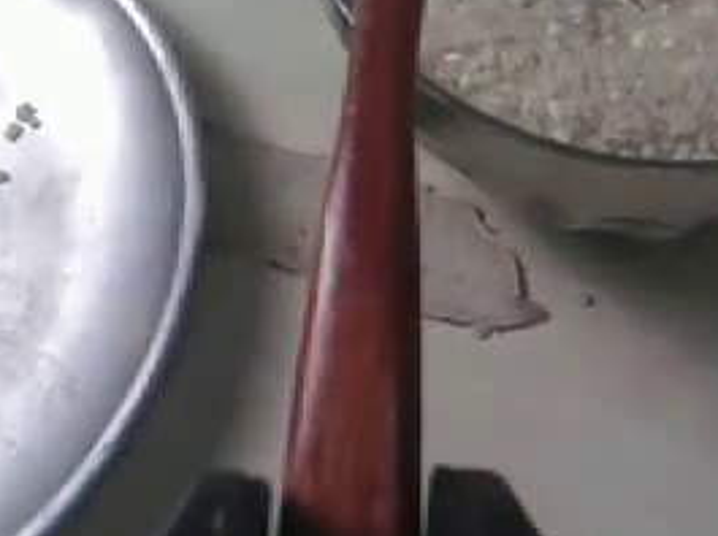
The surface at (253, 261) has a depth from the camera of 0.289 m.
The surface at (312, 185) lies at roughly 0.297 m from the camera.
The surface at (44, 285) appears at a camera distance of 0.285 m.
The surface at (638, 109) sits 0.236 m from the camera.
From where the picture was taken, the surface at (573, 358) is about 0.275 m away.
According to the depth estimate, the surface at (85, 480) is 0.252 m from the camera.
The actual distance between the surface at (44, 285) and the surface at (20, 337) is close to 0.012 m.
